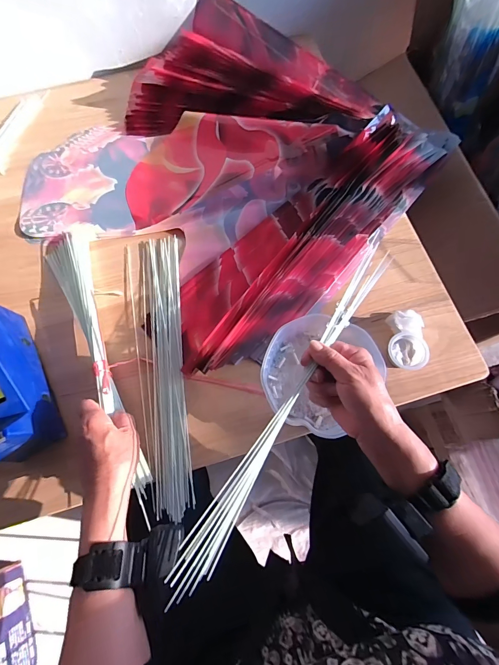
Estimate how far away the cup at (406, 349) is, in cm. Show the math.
Endpoints: (387, 351), (429, 351)
Actual size ≈ 6.1 cm
Size in the image = 429 − 387 = 42 px
Focal length ≈ 330 px
Distance = focal length × actual size / size in the image = 330 × 6.1 / 42 = 47.9 cm
